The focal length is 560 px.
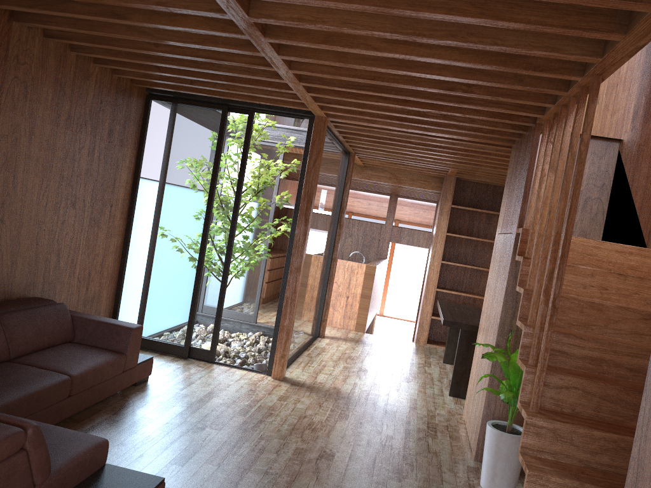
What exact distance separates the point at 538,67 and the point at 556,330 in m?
1.35

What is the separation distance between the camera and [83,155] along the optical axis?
4.30 meters

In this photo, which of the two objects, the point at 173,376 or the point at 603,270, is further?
the point at 173,376

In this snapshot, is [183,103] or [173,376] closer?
[173,376]

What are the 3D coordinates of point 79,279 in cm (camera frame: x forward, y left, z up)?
(453, 205, -26)

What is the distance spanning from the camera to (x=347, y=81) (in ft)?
12.0

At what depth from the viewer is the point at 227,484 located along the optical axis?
2909mm

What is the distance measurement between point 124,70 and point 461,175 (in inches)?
177

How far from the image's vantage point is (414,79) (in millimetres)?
3316

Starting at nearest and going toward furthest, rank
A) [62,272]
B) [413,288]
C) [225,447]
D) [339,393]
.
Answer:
[225,447] → [62,272] → [339,393] → [413,288]

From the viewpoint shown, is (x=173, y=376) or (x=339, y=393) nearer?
(x=173, y=376)

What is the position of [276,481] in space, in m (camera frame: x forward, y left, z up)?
(3.03, 0.31, -1.26)

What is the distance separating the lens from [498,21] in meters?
2.17

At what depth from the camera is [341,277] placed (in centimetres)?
776

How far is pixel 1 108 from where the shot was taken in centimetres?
342

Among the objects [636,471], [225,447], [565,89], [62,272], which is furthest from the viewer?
[62,272]

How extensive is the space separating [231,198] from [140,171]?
2.88ft

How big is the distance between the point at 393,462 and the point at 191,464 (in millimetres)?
1261

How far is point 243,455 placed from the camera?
3.28 meters

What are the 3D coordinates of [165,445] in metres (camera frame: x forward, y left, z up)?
(3.24, 0.97, -1.14)

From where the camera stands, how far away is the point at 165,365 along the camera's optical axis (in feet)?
15.6

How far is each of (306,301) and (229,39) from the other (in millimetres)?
3167

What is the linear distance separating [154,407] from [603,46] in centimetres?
334
